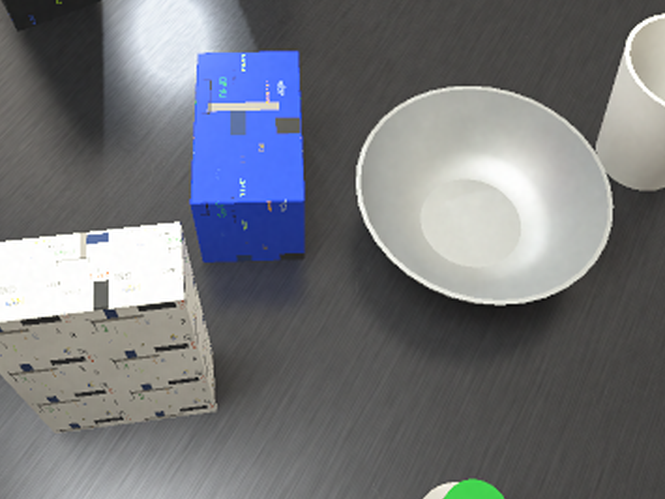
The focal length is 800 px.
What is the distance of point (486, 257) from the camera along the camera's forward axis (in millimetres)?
558

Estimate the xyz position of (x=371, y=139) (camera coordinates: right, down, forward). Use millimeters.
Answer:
(27, -75, 543)

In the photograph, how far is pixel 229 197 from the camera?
486mm

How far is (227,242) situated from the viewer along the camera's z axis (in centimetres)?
52.9

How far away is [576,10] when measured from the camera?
0.678m

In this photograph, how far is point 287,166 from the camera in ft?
1.633

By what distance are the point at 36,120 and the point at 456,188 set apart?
1.052 feet

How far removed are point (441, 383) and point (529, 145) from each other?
0.185 m

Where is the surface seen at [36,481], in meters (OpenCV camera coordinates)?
(-0.173, 0.134, 0.483)

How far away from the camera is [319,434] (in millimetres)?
502

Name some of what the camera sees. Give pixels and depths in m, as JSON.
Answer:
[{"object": "box", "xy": [92, 325], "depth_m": 0.368}]

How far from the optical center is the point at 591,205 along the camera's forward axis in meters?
0.541

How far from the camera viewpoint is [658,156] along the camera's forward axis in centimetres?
54.5
